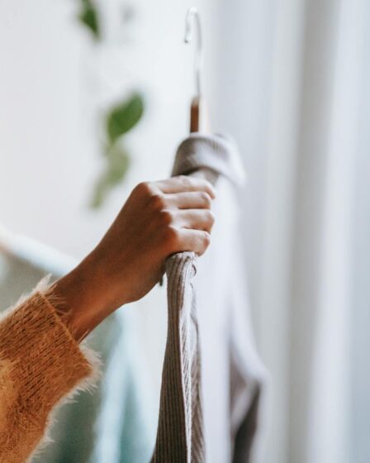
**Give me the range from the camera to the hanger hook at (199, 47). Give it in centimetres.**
The depth is 73.1 centimetres.

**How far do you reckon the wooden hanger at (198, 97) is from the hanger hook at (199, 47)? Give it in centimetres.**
Close to 6.0 centimetres.

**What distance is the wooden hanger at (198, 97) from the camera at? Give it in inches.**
It's 27.6 inches away.

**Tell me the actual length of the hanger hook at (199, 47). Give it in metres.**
Around 0.084 metres, longest side.

